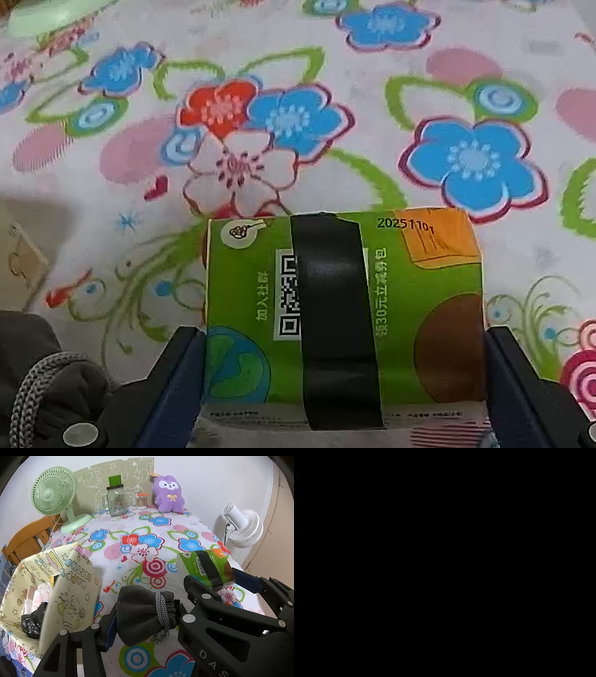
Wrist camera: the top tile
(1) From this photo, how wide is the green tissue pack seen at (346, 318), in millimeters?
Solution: 67 millimeters
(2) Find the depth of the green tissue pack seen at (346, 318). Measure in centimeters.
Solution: 11.5 centimeters
